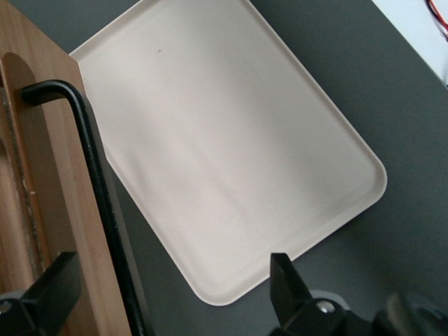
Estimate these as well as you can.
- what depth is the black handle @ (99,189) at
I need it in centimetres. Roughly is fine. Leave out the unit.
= 17
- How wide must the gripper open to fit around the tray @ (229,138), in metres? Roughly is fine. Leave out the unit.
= 0.27
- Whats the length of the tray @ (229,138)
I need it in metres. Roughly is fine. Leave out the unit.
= 0.39
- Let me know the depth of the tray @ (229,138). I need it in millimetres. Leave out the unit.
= 416
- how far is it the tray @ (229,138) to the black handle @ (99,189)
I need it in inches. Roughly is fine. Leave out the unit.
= 11
